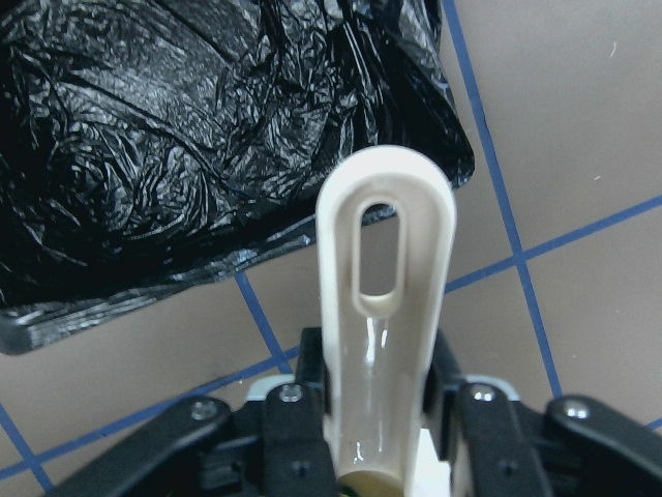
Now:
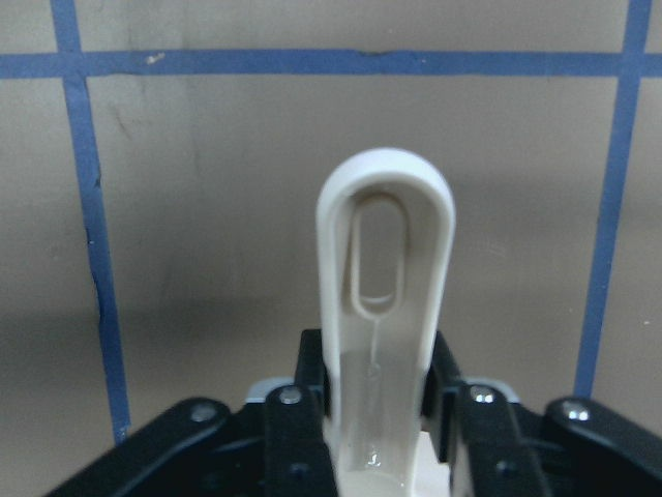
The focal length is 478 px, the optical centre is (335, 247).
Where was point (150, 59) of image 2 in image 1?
hidden
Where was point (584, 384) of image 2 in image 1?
hidden
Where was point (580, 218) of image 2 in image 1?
[517, 361]
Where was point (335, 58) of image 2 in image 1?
hidden
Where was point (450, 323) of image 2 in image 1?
hidden
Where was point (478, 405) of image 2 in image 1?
on the gripper
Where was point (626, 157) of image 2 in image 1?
[526, 328]
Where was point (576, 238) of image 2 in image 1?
[519, 370]
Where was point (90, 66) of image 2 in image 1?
hidden
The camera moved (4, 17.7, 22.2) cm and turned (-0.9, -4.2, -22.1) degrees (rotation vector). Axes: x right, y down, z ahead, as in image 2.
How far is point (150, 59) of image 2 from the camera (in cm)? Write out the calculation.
Same point in image 1: hidden, so can't triangulate
Depth by eye ≈ 20.0 cm
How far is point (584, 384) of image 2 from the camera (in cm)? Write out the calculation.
Same point in image 1: hidden, so can't triangulate
Depth by eye ≈ 23.7 cm
